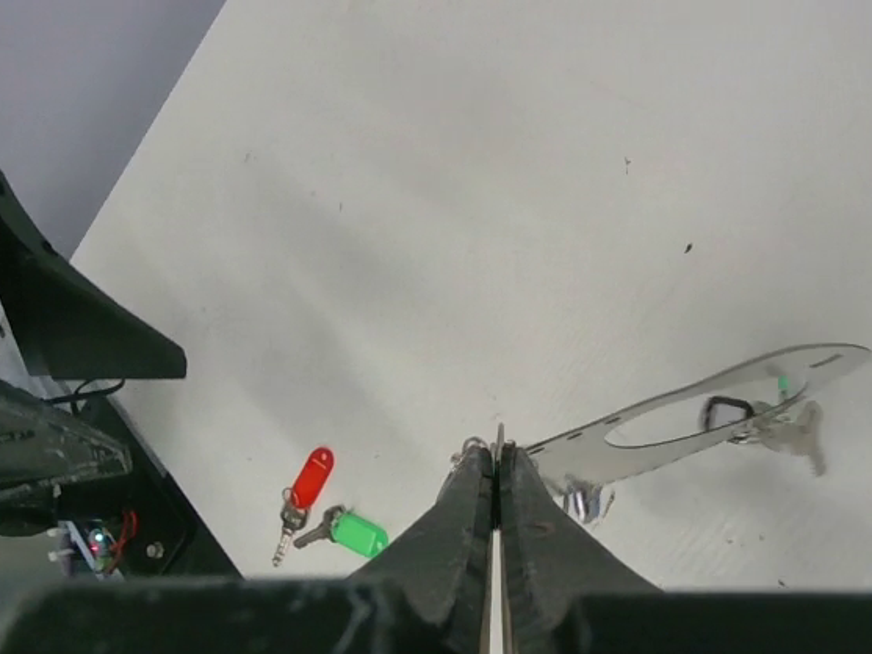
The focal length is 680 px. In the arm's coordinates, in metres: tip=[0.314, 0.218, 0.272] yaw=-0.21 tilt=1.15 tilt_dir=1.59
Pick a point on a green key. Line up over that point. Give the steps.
Green key: at (357, 532)
Going straight down, the gripper lands at: (713, 500)
Offset right in the image ≈ -0.243 m
Offset up in the image ≈ -0.017 m
Image right, in the arm's axes = (cos(yaw), sin(yaw)) = (cos(-0.21), sin(-0.21)) = (0.978, -0.208)
Image up, in the arm's axes = (-sin(yaw), cos(yaw)) = (0.208, 0.978)
Move = offset right · image right + offset up · image up = -0.243 · (0.978, -0.208) + (-0.017) · (0.208, 0.978) = (-0.241, 0.034) m
Target = tip + move = (0.314, 0.218) + (-0.241, 0.034) = (0.073, 0.252) m
Distance to move = √((-0.241)² + 0.034²) = 0.243 m
Lined up before the move (within 0.02 m)? 0.243 ≥ 0.02, so no
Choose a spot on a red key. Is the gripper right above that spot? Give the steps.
Red key: at (310, 481)
Going straight down, the gripper lands at: (713, 500)
Offset right in the image ≈ -0.287 m
Offset up in the image ≈ 0.020 m
Image right, in the arm's axes = (cos(yaw), sin(yaw)) = (cos(-0.21), sin(-0.21)) = (0.978, -0.208)
Image up, in the arm's axes = (-sin(yaw), cos(yaw)) = (0.208, 0.978)
Move = offset right · image right + offset up · image up = -0.287 · (0.978, -0.208) + 0.020 · (0.208, 0.978) = (-0.277, 0.079) m
Target = tip + move = (0.314, 0.218) + (-0.277, 0.079) = (0.037, 0.297) m
Distance to move = √((-0.277)² + 0.079²) = 0.288 m
Lined up (within 0.02 m)? 0.288 ≥ 0.02, so no
